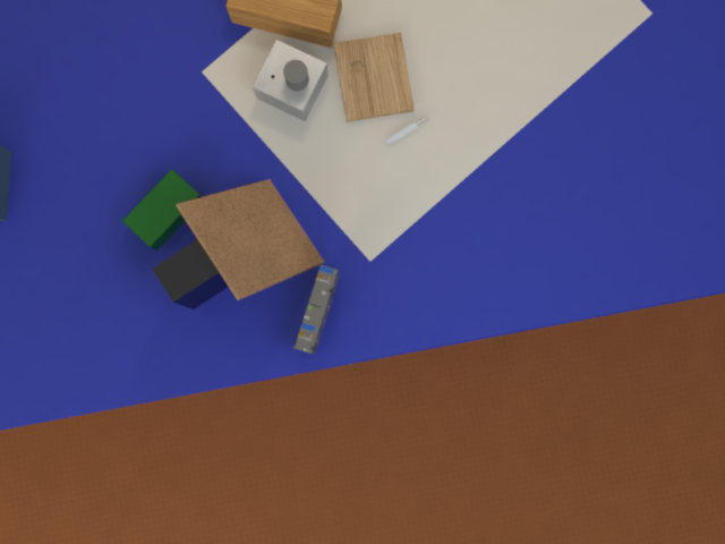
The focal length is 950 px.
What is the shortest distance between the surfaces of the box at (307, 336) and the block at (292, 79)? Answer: 0.180 meters.
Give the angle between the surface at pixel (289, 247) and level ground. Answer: 55°.
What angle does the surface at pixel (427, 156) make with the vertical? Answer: 90°.
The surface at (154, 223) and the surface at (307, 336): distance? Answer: 0.222 meters.
